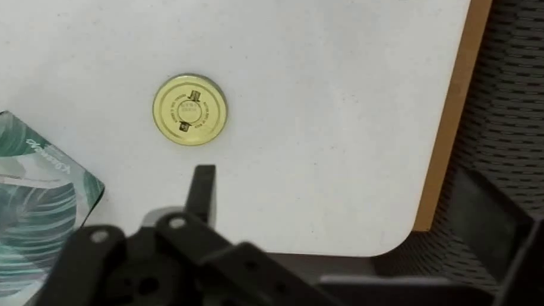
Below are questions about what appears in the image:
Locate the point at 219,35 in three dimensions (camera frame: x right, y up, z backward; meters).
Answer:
(-0.045, 0.100, -0.363)

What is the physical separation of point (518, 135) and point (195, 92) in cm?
34.8

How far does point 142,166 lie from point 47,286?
33.4cm

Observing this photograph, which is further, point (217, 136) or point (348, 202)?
point (348, 202)

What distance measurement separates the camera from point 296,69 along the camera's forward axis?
0.379m

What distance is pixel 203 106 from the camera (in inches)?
15.00

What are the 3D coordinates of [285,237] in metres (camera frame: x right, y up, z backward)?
(0.013, -0.088, -0.456)

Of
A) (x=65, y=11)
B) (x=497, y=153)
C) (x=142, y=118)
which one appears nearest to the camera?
(x=65, y=11)

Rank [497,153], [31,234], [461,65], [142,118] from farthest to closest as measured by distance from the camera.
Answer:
[497,153]
[461,65]
[142,118]
[31,234]

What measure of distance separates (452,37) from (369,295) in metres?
0.334

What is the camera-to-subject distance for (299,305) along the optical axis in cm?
8.1

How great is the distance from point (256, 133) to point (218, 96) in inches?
2.02

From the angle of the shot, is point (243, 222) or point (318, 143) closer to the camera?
point (318, 143)

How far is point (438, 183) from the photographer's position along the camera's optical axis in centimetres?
48.5

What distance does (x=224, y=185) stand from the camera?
426 mm

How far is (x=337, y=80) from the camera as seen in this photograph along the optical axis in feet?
1.262

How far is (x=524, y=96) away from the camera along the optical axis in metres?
0.460

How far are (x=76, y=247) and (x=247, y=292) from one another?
0.044 metres

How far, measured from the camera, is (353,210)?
0.445 m

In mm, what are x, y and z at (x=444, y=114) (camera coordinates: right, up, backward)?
(174, 39, -447)

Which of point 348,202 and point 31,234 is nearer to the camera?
point 31,234

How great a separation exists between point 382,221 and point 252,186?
0.458 feet

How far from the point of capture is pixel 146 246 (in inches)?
4.40
